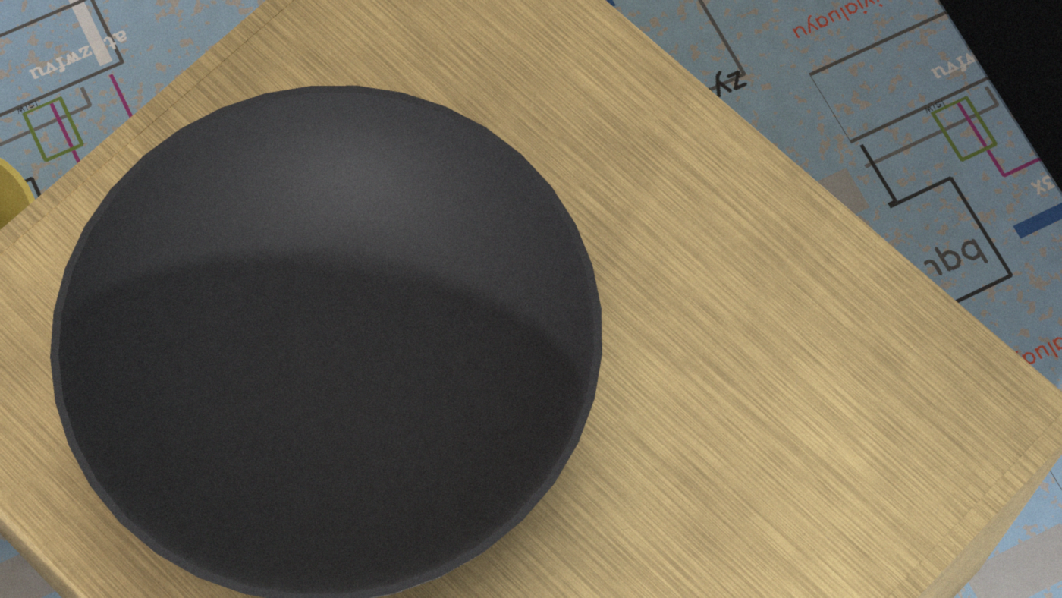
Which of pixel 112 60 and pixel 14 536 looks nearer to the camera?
pixel 14 536

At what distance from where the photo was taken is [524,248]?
86.1 cm

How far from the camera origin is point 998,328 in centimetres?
113.5

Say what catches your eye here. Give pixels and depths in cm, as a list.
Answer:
- bowl (326, 343): 87.9 cm

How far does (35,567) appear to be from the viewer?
3.471 ft

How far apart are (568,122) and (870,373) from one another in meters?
0.157

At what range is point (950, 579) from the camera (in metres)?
0.936

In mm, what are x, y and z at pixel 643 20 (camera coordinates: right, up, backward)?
(59, 146, -1198)

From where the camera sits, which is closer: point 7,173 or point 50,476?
point 50,476

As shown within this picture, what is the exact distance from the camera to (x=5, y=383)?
878mm

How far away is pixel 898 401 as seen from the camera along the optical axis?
0.874 m

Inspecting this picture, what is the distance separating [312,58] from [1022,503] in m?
0.347

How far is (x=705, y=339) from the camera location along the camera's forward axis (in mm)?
883

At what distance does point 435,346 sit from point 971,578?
344 millimetres

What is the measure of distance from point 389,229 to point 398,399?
6.7cm

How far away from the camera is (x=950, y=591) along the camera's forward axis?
1.013 meters

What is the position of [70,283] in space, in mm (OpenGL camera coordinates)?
(-166, 6, -825)
